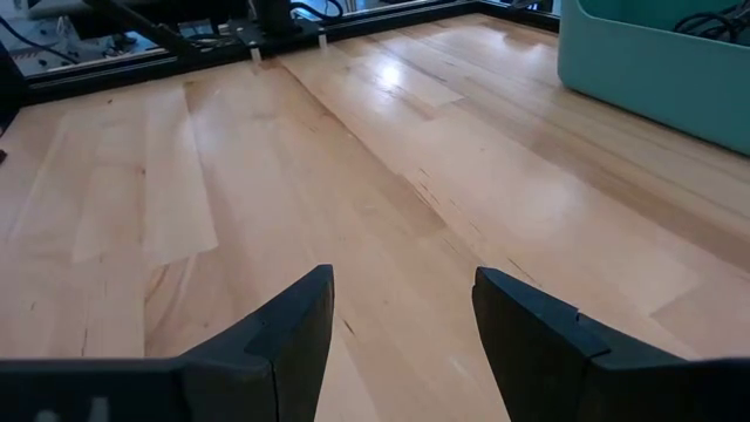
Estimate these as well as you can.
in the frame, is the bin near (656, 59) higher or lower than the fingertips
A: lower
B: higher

B

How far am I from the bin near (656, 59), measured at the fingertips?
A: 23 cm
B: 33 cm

B

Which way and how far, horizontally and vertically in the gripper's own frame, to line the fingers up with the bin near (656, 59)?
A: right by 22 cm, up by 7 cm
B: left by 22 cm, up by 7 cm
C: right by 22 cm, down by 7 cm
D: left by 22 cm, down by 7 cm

A

